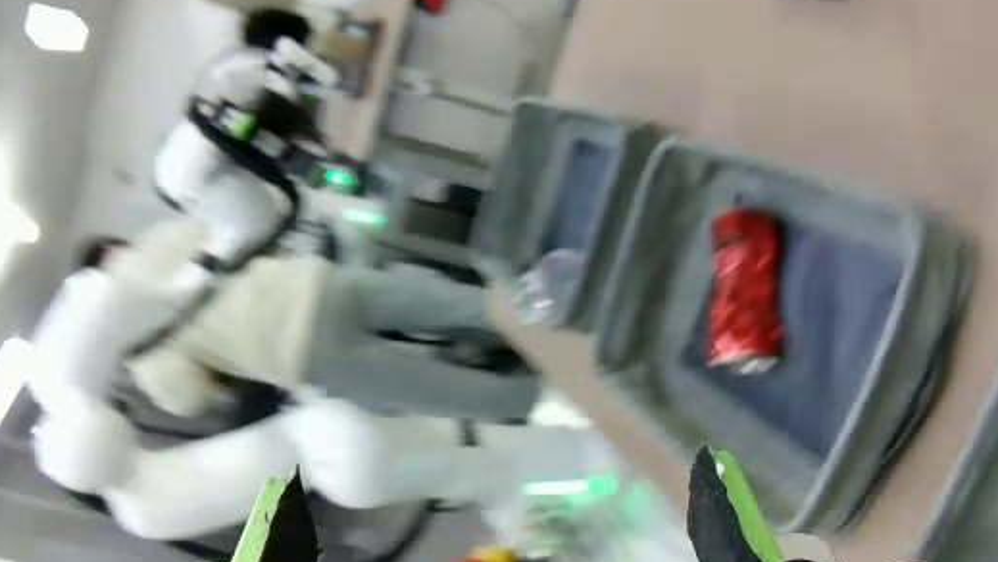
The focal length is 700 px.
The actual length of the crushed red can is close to 0.131 meters.
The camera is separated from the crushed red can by 0.517 meters.
